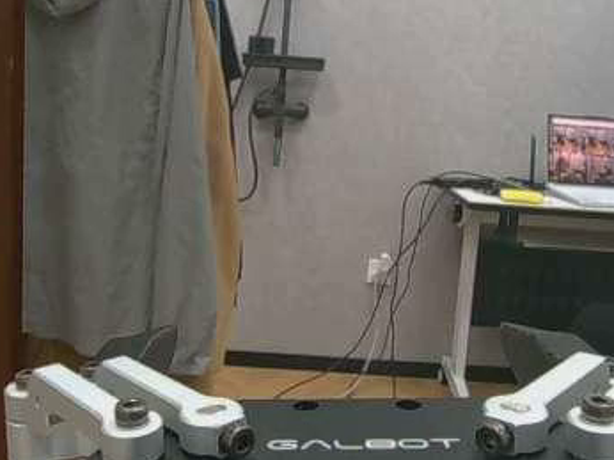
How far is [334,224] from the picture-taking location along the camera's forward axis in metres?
2.486

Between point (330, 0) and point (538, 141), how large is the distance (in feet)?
2.860

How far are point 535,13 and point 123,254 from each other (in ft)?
6.116

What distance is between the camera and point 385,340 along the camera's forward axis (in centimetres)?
254.1

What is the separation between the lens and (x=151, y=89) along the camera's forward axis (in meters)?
0.994

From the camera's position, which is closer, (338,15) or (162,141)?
(162,141)

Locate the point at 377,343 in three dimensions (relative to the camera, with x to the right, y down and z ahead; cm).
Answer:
(25.0, 40.3, 254.7)

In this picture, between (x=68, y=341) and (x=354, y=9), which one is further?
(x=354, y=9)

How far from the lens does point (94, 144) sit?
993 mm

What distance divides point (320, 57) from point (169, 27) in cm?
144.5

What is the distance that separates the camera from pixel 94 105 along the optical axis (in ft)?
3.235

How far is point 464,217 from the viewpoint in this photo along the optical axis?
2.224m

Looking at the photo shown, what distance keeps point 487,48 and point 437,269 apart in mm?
783

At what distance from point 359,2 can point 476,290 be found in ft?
3.402

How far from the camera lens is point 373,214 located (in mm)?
2479

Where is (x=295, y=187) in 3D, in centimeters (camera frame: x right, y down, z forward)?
(-4.1, -15.2, 245.9)

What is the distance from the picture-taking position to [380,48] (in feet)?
7.768

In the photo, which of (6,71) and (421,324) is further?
(421,324)

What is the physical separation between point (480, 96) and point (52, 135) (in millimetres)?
1725

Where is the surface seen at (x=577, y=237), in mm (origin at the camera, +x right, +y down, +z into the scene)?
(786, 19, 2039)

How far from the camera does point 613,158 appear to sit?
7.399 ft
